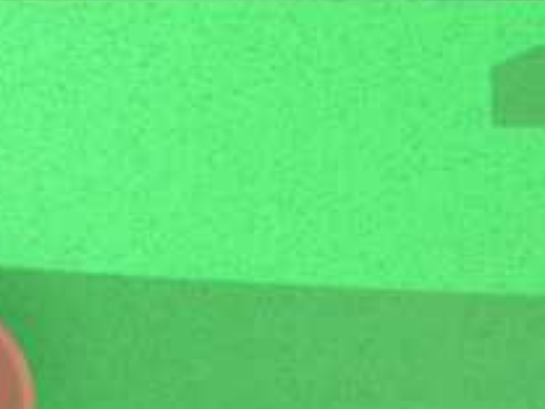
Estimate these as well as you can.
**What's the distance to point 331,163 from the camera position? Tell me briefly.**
Approximately 25.5 centimeters.

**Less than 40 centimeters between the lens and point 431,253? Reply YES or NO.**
YES

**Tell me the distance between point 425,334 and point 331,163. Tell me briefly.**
Straight line: 9.5 centimeters.

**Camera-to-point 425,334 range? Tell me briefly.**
Its depth is about 28.2 centimeters.

